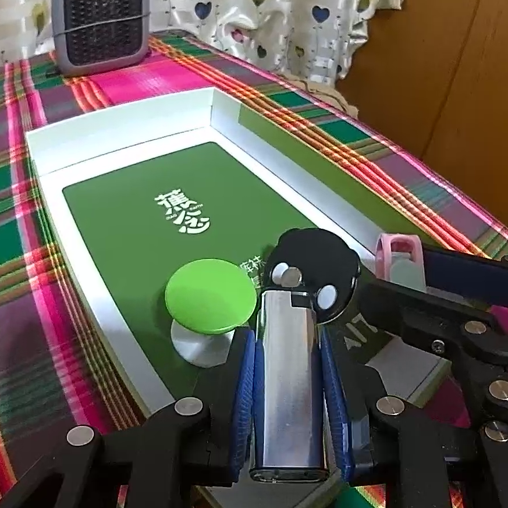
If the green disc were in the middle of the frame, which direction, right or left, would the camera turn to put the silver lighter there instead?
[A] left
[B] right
B
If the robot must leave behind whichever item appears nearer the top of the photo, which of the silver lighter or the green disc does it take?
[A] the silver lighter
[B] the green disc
A
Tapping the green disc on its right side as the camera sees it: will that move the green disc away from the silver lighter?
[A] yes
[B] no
A
